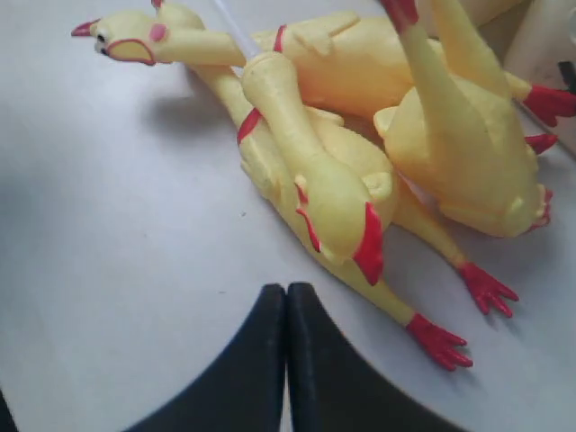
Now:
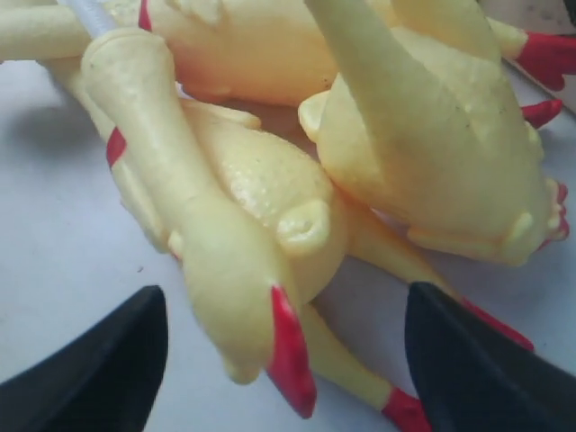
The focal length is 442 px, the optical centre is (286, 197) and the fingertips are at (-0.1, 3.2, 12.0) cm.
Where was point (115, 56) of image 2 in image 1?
[268, 68]
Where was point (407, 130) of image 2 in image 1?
[451, 129]
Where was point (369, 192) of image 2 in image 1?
[419, 170]
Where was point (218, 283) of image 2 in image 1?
[334, 198]
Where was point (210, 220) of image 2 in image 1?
[328, 166]
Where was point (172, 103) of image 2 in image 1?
[299, 100]
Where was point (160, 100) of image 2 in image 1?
[293, 97]
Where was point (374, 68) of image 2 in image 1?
[437, 90]
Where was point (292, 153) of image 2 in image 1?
[366, 143]
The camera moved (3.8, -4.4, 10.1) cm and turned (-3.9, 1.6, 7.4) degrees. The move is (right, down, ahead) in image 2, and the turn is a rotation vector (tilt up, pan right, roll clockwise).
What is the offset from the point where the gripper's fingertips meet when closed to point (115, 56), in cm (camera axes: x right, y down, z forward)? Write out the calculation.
In image 1: (268, 68)
Lens distortion: small
With the camera's turn undone = (268, 68) rotated by (3.9, -1.6, -7.4) degrees = (236, 39)
Shift in x = 236 − 115 = 121 px
Pixels from centre = 236 − 286 = -50 px
Depth = (focal length × move right − pixels from centre × move ahead) / shift = (442 × 3.8 − (-50) × 10.1) / 121 = (1679.6 − (-505)) / 121 = 2184.6 / 121 = 18.1 cm
Right of the camera = (x − centre x) × depth / focal length = (115 − 286) × 18.1 / 442 = -7.0 cm
Down from the camera = (y − centre y) × depth / focal length = (56 − 197) × 18.1 / 442 = -5.8 cm
From the fingertips = (right, down, depth) − fingertips = (-7.0, -5.8, 18.1) − (-0.1, 3.2, 12.0) = (-6.9, -9.0, 6.1) cm
Would the fingertips close on that exact spot? no
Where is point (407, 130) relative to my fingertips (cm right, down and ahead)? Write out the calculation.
In image 1: (451, 129)
Lens distortion: small
With the camera's turn undone = (451, 129) rotated by (3.9, -1.6, -7.4) degrees = (427, 79)
Shift in y = 79 − 130 = -51 px
Pixels from centre = 79 − 197 = -118 px
Depth = (focal length × move down − pixels from centre × move ahead) / shift = (442 × (-4.4) − (-118) × 10.1) / (-51) = (-1944.8 − (-1191.8)) / (-51) = -753 / (-51) = 14.8 cm
Right of the camera = (x − centre x) × depth / focal length = (407 − 286) × 14.8 / 442 = 4.1 cm
Down from the camera = (y − centre y) × depth / focal length = (130 − 197) × 14.8 / 442 = -2.2 cm
From the fingertips = (right, down, depth) − fingertips = (4.1, -2.2, 14.8) − (-0.1, 3.2, 12.0) = (4.2, -5.4, 2.8) cm
Would the fingertips close on that exact spot? no
